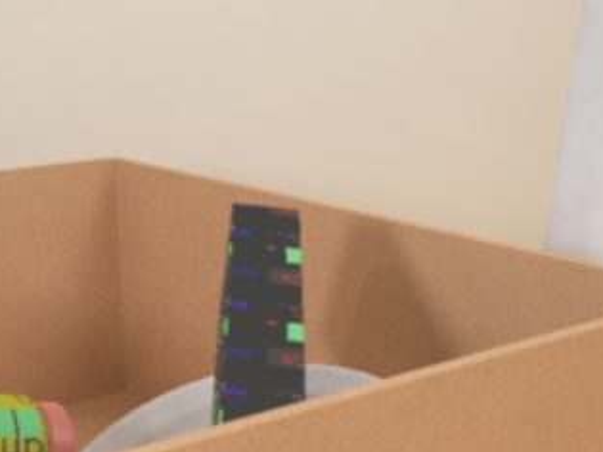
1. distance from camera to point (x=228, y=405)? Answer in millimetres. No need to be exact.
about 449 mm
2. what is distance of point (x=129, y=213) to the camera
Answer in millimetres. No need to be exact.
about 948 mm
3. How far is point (x=213, y=226) from where the picture was taken? Answer in millimetres. No need to be exact.
about 835 mm
4. I'd like the distance from the camera to point (x=152, y=148). Answer in millimetres. No need to be exact.
about 1137 mm
5. Estimate the distance between the camera and point (x=100, y=359). Answer in millimetres. No need to be exact.
about 981 mm
6. Guess how far point (x=175, y=267) is from the lens. Answer in millimetres. No need to be exact.
about 893 mm
7. Determine the distance from point (x=213, y=226) to point (x=152, y=148). Answer in millimetres. No need to be exact.
about 325 mm
8. Could you estimate how far point (x=96, y=186) is from the camera? Answer in millimetres. No need to be exact.
about 953 mm
